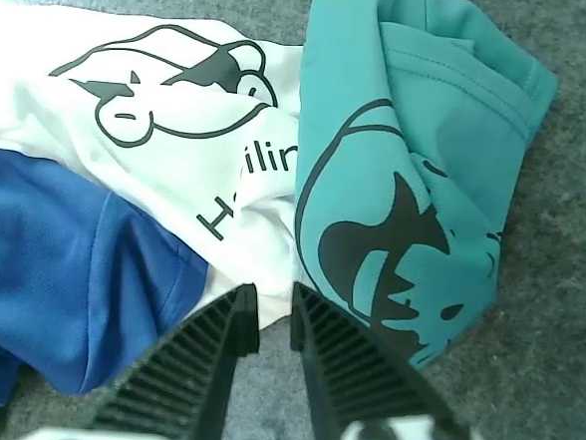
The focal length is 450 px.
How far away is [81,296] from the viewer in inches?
8.14

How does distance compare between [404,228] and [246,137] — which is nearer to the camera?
[404,228]

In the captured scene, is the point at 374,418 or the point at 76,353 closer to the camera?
the point at 374,418

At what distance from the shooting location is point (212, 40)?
0.764ft

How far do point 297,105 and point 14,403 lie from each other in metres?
0.24

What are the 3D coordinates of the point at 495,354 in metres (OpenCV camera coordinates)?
(0.108, 0.071, 0.242)

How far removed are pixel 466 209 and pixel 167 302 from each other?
0.15 meters

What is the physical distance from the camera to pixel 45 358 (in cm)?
19.5

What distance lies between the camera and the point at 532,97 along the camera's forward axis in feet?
0.74

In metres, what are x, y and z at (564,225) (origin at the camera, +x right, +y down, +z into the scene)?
(0.144, 0.003, 0.243)

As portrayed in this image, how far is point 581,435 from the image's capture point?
0.782 feet

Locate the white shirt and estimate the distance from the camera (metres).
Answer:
(164,171), 0.223 metres

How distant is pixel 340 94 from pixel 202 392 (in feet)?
0.42

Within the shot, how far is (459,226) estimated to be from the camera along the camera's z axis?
0.18 m

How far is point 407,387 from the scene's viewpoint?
0.290ft

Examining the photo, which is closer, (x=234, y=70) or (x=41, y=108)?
(x=41, y=108)

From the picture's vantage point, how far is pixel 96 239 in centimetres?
20.1

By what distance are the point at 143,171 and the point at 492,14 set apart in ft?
0.67
